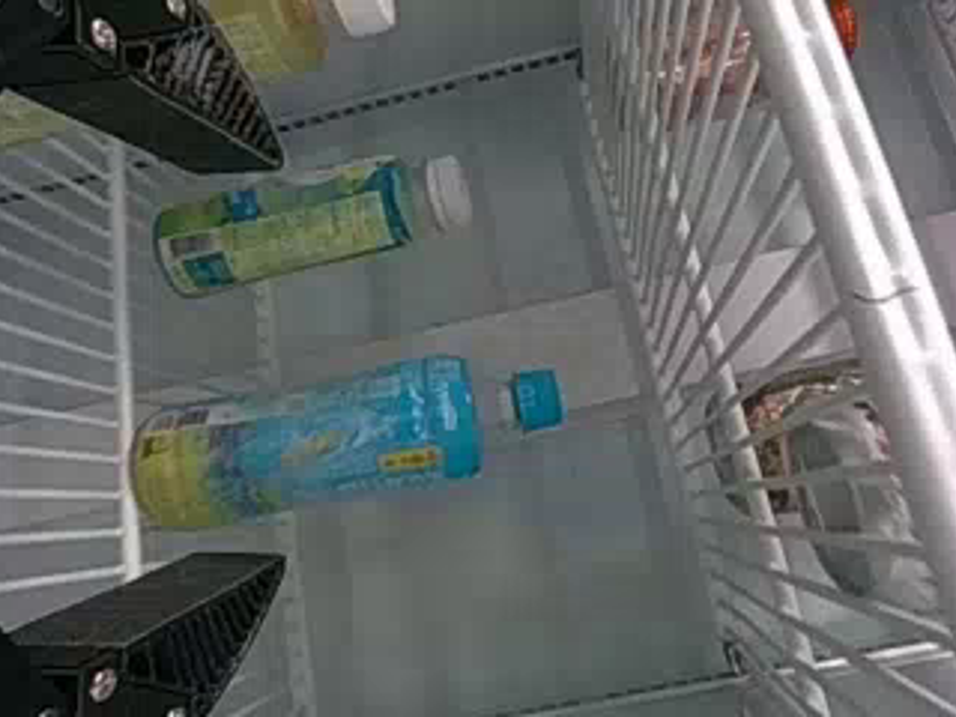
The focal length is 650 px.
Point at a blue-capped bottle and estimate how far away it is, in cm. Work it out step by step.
Pixel: (237, 458)
Edge pixels: (131, 478), (560, 396)
Span in the image = √((560 - 131)² + (478 - 396)²) = 437 px
True span ≈ 20.5 cm
Distance = focal length × true span / span in the image = 650 × 20.5 / 437 = 30.5 cm
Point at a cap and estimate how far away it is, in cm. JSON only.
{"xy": [443, 171], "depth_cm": 36.4}
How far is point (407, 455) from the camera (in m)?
0.306
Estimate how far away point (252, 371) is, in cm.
49.8
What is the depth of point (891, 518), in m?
0.162
